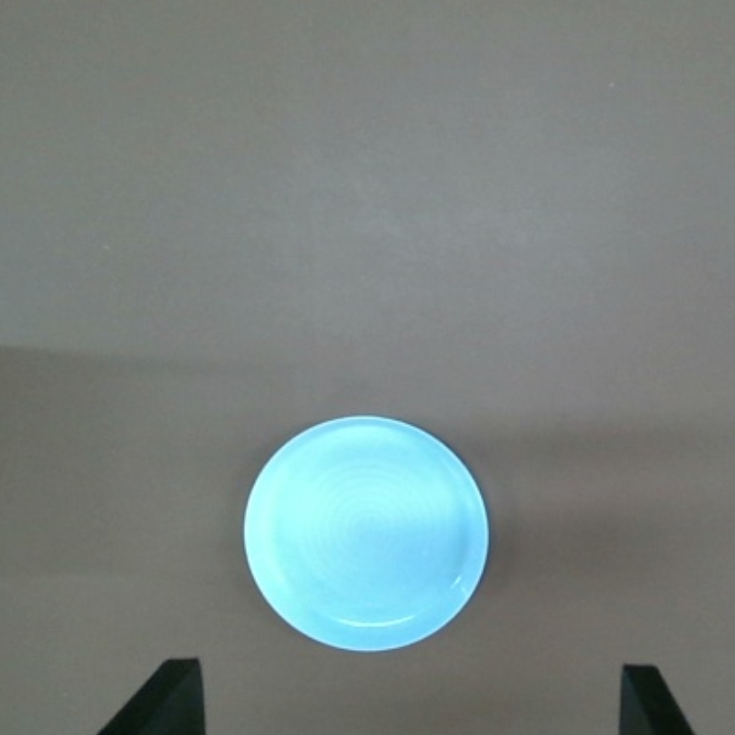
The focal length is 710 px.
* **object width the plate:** 187 mm
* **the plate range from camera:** 558 mm
